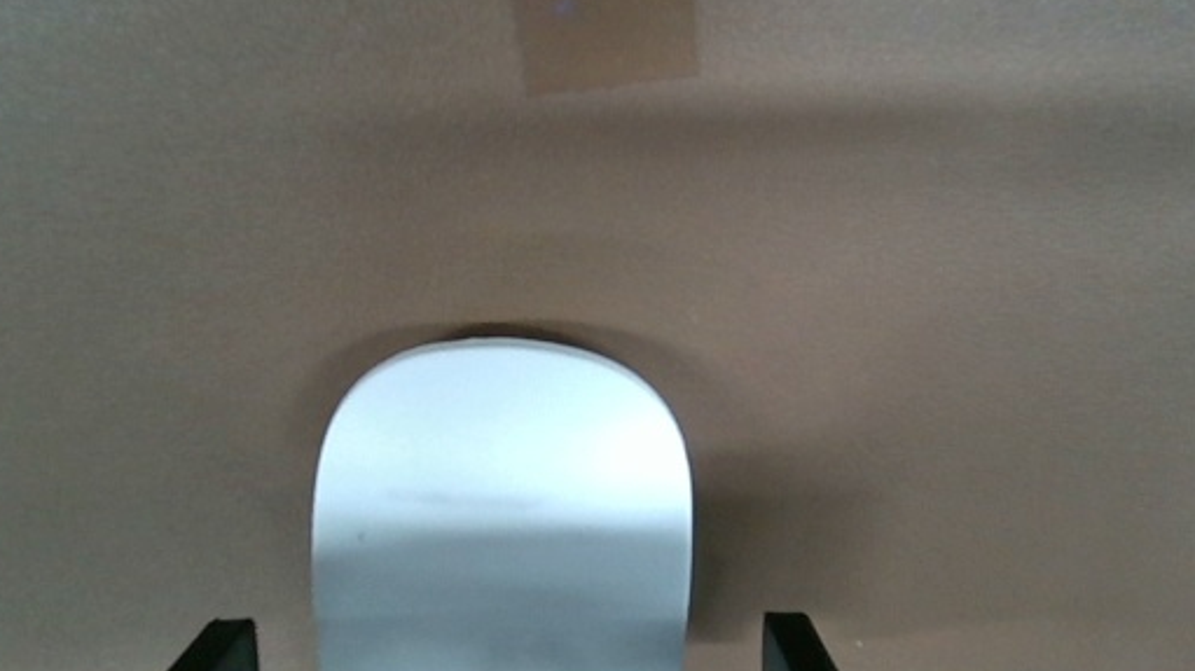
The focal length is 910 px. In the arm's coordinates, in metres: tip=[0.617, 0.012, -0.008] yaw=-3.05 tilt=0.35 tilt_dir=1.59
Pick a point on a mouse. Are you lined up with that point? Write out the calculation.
Mouse: pixel (506, 590)
Going straight down, the gripper lands at: (513, 638)
Error right in the picture ≈ 0.000 m
Error up in the picture ≈ 0.021 m
Picture right, in the arm's axes = (cos(yaw), sin(yaw)) = (cos(-3.05), sin(-3.05)) = (-0.996, -0.091)
Picture up, in the arm's axes = (-sin(yaw), cos(yaw)) = (0.091, -0.996)
Move = error right · picture right + error up · picture up = 0.000 · (-0.996, -0.091) + 0.021 · (0.091, -0.996) = (0.002, -0.021) m
Target = tip + move = (0.617, 0.012) + (0.002, -0.021) = (0.619, -0.009) m
Length of the move = √(0.002² + (-0.021)²) = 0.021 m
Lined up (within 0.02 m)? 0.021 ≥ 0.02, so no
